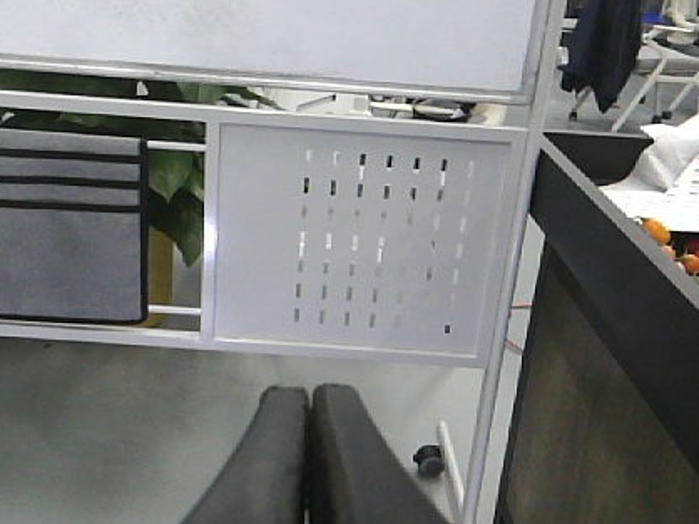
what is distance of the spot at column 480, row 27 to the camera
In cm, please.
111.1cm.

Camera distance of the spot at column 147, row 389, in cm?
I'd say 188.3cm.

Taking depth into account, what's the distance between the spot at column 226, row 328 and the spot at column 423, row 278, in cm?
About 31.1cm apart.

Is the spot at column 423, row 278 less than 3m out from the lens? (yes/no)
Yes

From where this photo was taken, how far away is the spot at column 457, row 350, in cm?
Depth: 128.8cm.

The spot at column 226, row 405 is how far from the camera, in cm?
I'd say 185.0cm.

